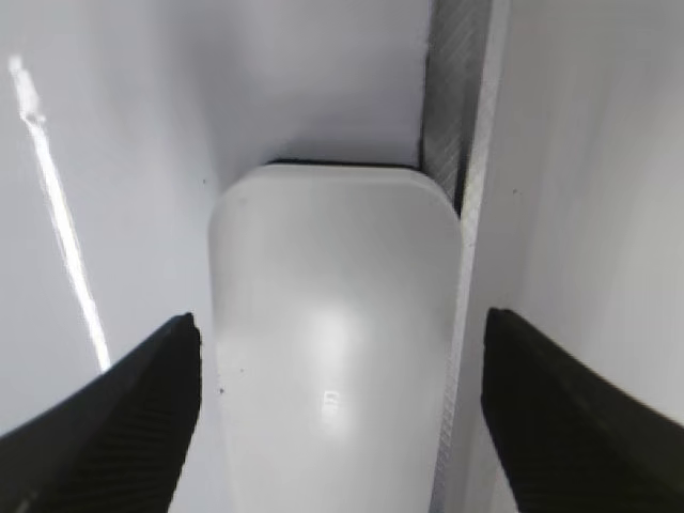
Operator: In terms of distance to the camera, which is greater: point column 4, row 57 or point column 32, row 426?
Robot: point column 4, row 57
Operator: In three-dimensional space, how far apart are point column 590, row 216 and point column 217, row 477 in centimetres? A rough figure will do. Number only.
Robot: 19
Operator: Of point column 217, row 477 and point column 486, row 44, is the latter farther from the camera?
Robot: nope
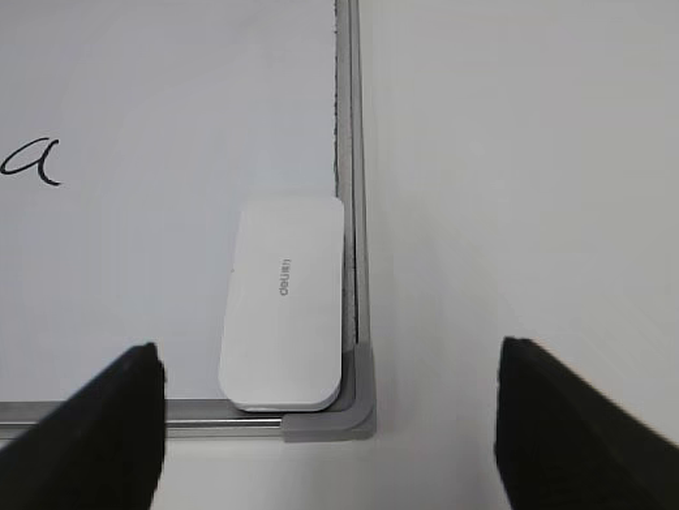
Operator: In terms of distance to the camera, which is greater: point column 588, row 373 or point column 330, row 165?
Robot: point column 330, row 165
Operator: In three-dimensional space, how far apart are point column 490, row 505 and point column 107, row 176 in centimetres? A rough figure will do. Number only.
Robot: 32
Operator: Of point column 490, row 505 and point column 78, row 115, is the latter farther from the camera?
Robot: yep
